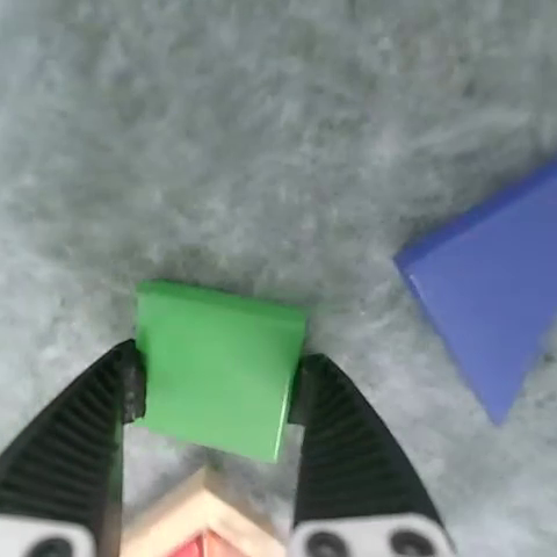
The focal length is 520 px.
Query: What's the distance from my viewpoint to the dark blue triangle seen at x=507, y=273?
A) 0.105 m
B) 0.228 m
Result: A)
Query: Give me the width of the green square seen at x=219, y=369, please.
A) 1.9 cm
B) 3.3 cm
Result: B)
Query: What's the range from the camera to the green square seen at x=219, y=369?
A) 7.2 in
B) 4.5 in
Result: B)
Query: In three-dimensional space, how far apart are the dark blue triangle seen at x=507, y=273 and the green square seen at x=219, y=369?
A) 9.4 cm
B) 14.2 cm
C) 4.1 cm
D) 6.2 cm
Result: D)
